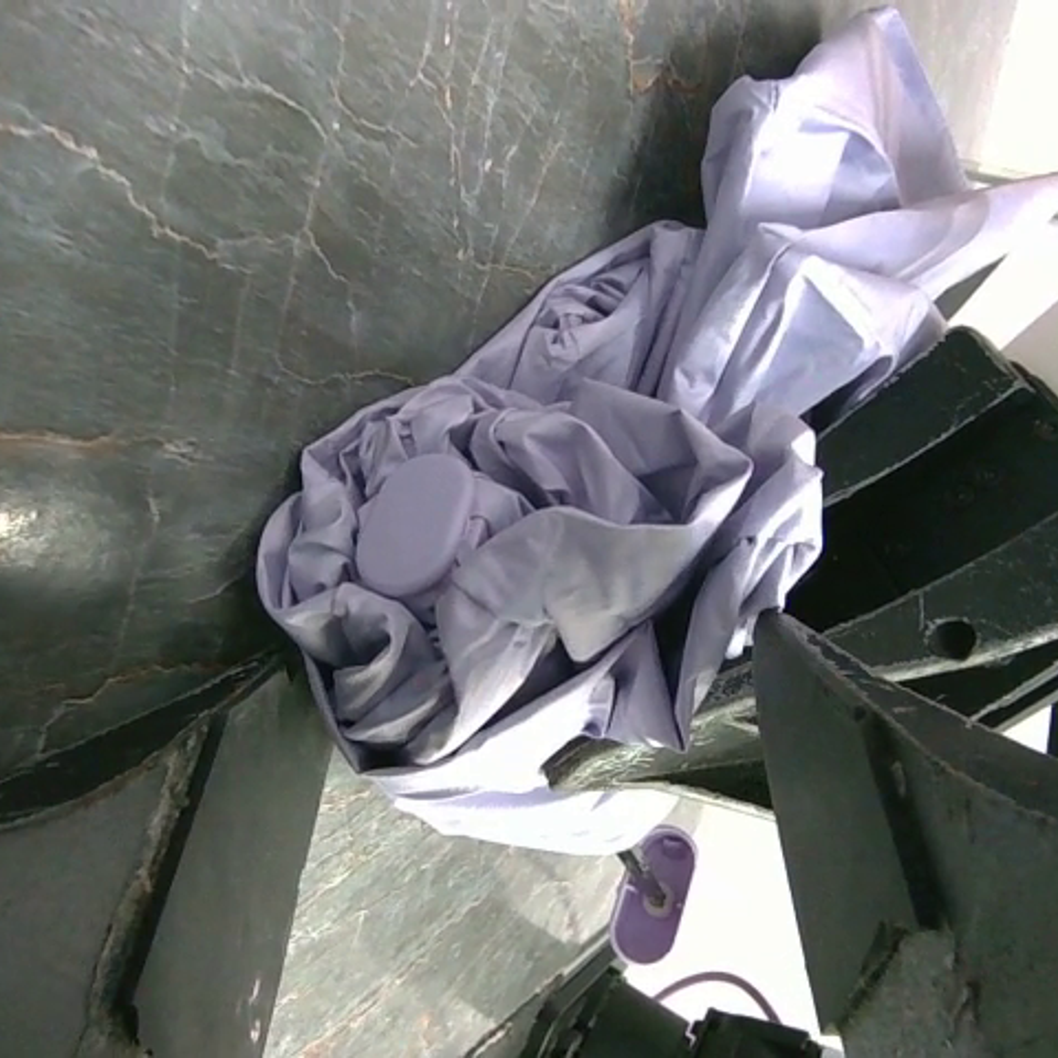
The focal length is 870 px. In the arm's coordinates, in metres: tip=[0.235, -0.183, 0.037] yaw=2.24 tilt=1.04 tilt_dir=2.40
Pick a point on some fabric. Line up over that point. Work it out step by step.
Fabric: pixel (635, 441)
Where the gripper would land: (387, 576)
Gap right in the image ≈ 0.029 m
Gap up in the image ≈ 0.027 m
Image right, in the arm's axes = (cos(yaw), sin(yaw)) = (cos(2.24), sin(2.24)) = (-0.620, 0.784)
Image up, in the arm's axes = (-sin(yaw), cos(yaw)) = (-0.784, -0.620)
Move = gap right × image right + gap up × image up = 0.029 × (-0.620, 0.784) + 0.027 × (-0.784, -0.620) = (-0.039, 0.006) m
Goal = tip + move = (0.235, -0.183) + (-0.039, 0.006) = (0.196, -0.177) m
Distance to move = √((-0.039)² + 0.006²) = 0.039 m
Lined up before the move (within 0.02 m)? 0.039 ≥ 0.02, so no
